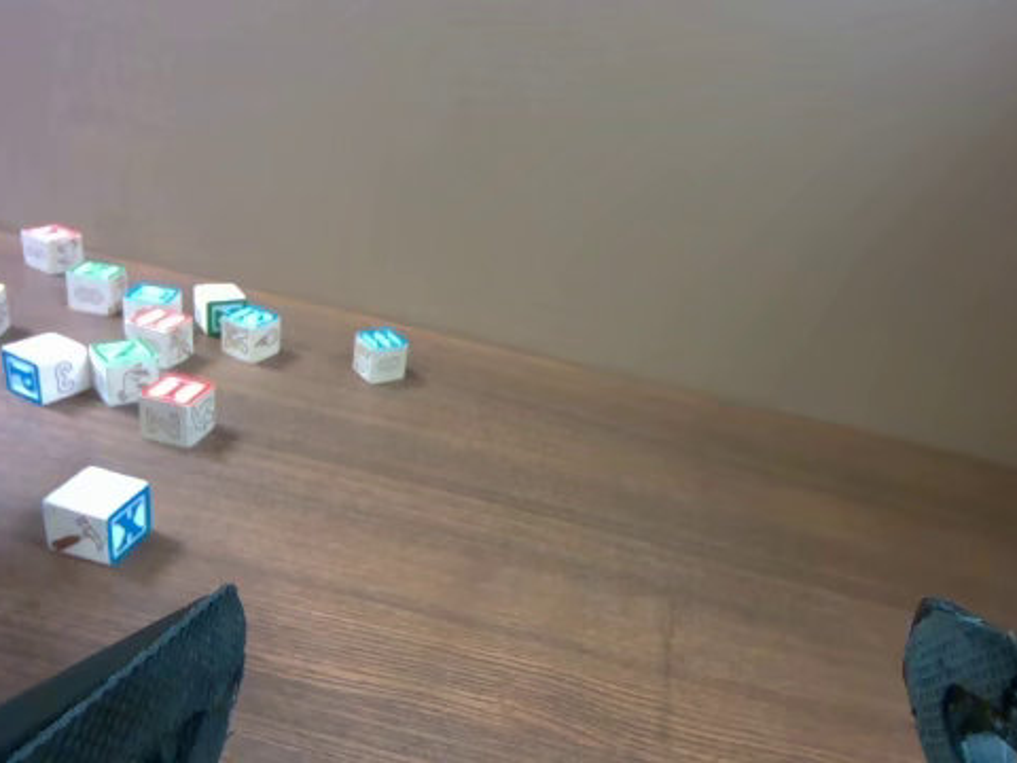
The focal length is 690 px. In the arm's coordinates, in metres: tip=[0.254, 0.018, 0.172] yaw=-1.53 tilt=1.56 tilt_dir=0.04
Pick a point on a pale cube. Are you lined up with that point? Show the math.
Pale cube: at (100, 507)
Going straight down, the gripper lands: below the image
Offset right in the image ≈ -0.182 m
Offset up in the image ≈ 0.179 m
Image right, in the arm's axes = (cos(yaw), sin(yaw)) = (cos(-1.53), sin(-1.53)) = (0.041, -0.999)
Image up, in the arm's axes = (-sin(yaw), cos(yaw)) = (0.999, 0.041)
Move = offset right * image right + offset up * image up = -0.182 * (0.041, -0.999) + 0.179 * (0.999, 0.041) = (0.171, 0.189) m
Target = tip + move = (0.254, 0.018) + (0.171, 0.189) = (0.425, 0.207) m
Length of the move = sqrt(0.171^2 + 0.189^2) = 0.255 m
Lined up (within 0.02 m)? 0.255 >= 0.02, so no
